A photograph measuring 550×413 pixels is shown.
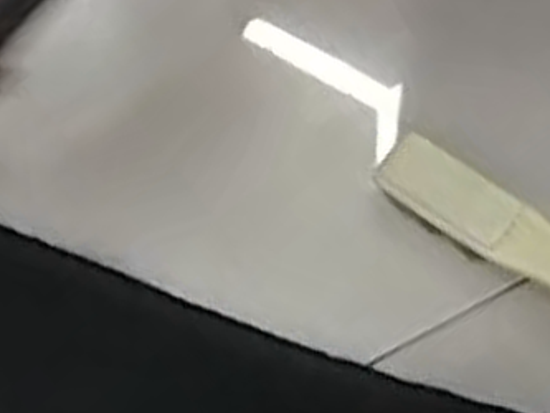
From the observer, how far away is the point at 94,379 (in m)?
0.483

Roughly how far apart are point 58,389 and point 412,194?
6.15 inches

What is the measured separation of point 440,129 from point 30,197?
0.186m

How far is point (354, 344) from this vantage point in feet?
1.656

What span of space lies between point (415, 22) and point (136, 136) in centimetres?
14.3

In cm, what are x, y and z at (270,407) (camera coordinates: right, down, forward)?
(-0.2, 7.8, 49.3)

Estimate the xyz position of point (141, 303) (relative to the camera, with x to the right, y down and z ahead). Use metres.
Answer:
(-0.053, 0.038, 0.499)

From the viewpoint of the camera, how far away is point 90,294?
49.5 cm

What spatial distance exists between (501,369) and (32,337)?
7.19 inches

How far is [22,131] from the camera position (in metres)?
0.515

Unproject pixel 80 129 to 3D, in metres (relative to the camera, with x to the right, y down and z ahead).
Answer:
(-0.082, -0.032, 0.524)

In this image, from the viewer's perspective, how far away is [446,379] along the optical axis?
19.71 inches

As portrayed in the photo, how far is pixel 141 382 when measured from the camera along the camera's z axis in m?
0.487

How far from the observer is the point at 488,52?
1.883 ft

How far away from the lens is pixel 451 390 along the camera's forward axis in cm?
49.8

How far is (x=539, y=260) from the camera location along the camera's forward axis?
496 millimetres

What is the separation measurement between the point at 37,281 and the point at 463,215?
0.168 meters
